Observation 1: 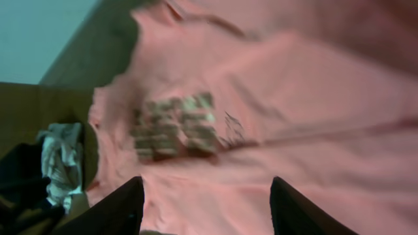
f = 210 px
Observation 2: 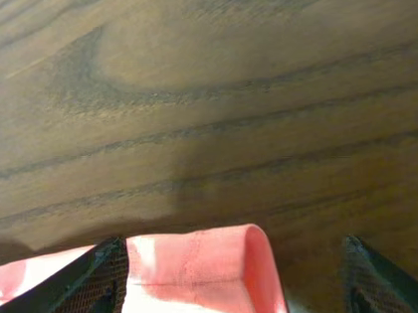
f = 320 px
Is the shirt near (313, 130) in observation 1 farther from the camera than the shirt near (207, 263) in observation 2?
yep
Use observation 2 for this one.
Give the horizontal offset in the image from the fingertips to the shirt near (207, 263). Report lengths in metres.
0.008 to the left
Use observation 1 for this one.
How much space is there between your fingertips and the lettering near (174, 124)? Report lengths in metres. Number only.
0.235
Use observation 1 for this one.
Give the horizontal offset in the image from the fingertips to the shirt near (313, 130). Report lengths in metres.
0.098 to the right
